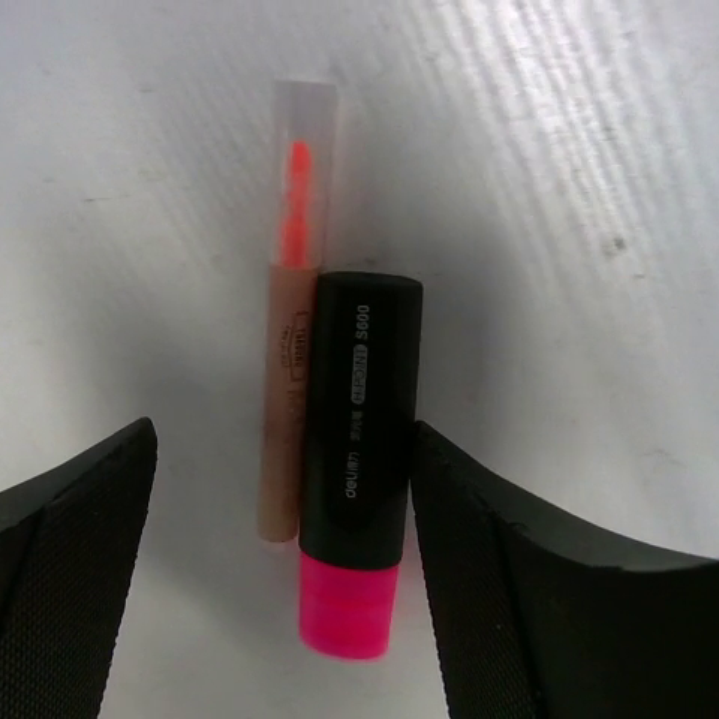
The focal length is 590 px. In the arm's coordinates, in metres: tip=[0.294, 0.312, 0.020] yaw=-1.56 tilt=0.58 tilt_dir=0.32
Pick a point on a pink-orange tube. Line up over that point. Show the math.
Pink-orange tube: pixel (283, 405)
Going straight down, the gripper lands at: (281, 432)
Error right in the image ≈ 0.000 m
Error up in the image ≈ 0.007 m
Image right, in the arm's axes = (cos(yaw), sin(yaw)) = (cos(-1.56), sin(-1.56)) = (0.011, -1.000)
Image up, in the arm's axes = (-sin(yaw), cos(yaw)) = (1.000, 0.011)
Move = error right * image right + error up * image up = 0.000 * (0.011, -1.000) + 0.007 * (1.000, 0.011) = (0.007, 0.000) m
Target = tip + move = (0.294, 0.312) + (0.007, 0.000) = (0.301, 0.312) m
Distance to move = sqrt(0.007^2 + 0.000^2) = 0.007 m
Lined up before moving (within 0.02 m)? 0.007 < 0.02, so yes
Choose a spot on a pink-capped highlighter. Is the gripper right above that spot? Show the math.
Pink-capped highlighter: pixel (354, 450)
Going straight down, the gripper lands at: (281, 432)
Error right in the image ≈ 0.019 m
Error up in the image ≈ 0.001 m
Image right, in the arm's axes = (cos(yaw), sin(yaw)) = (cos(-1.56), sin(-1.56)) = (0.011, -1.000)
Image up, in the arm's axes = (-sin(yaw), cos(yaw)) = (1.000, 0.011)
Move = error right * image right + error up * image up = 0.019 * (0.011, -1.000) + 0.001 * (1.000, 0.011) = (0.001, -0.019) m
Target = tip + move = (0.294, 0.312) + (0.001, -0.019) = (0.295, 0.293) m
Distance to move = sqrt(0.001^2 + (-0.019)^2) = 0.019 m
Lined up (within 0.02 m)? 0.019 < 0.02, so yes
